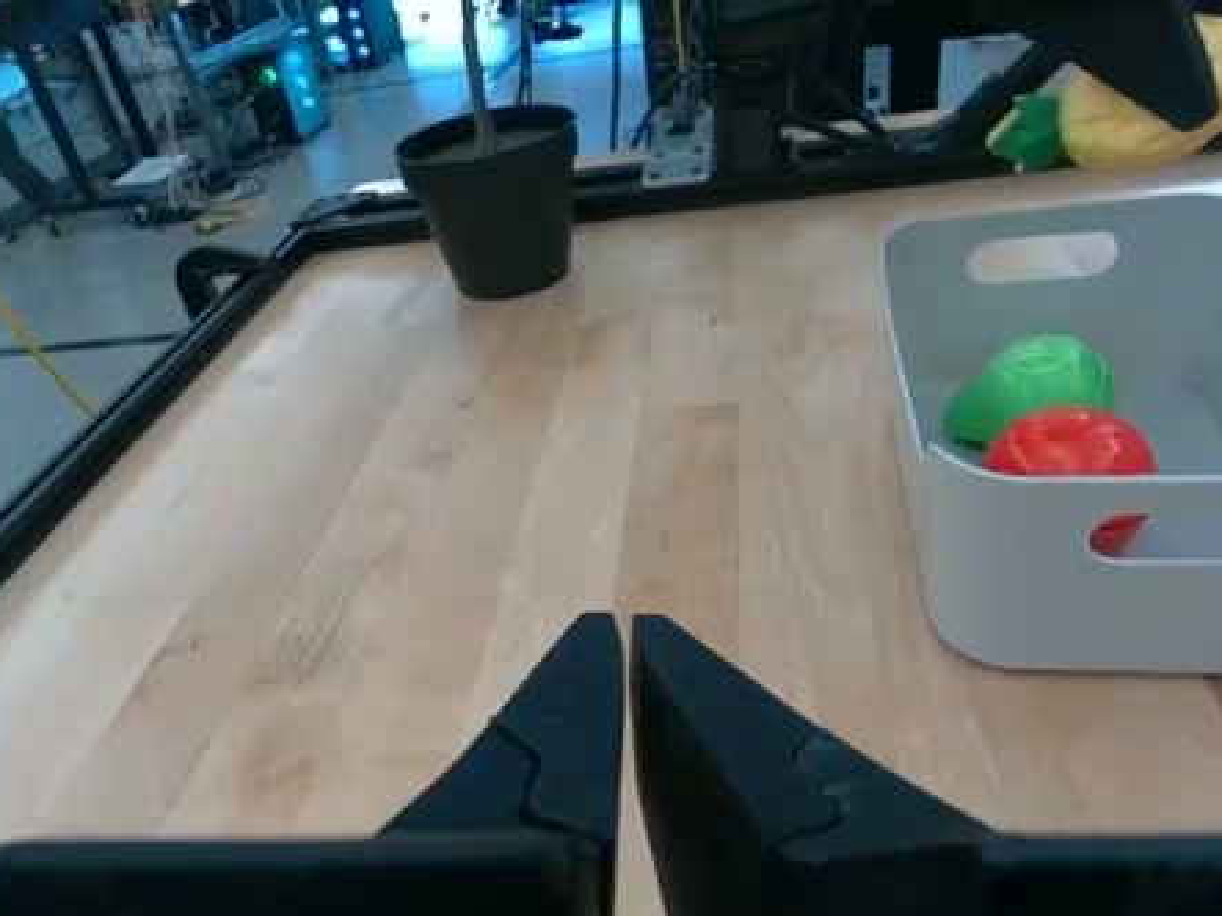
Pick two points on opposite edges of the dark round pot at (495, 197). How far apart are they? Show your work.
Real span: about 9.2 cm
Opposite edges: (429, 218), (569, 188)
Span in the image = sqrt((569 - 429)^2 + (218 - 188)^2) = 143 px
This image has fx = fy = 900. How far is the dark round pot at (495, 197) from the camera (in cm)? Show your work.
Distance from the camera = focal length * real span / span in the image = 900 * 9.2 / 143 = 57.9 cm
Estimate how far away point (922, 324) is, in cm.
40.4
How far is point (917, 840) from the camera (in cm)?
5.6
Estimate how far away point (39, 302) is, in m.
3.444
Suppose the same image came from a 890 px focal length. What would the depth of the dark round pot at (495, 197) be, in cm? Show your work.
Distance from the camera = focal length * real span / span in the image = 890 * 9.2 / 143 = 57.3 cm
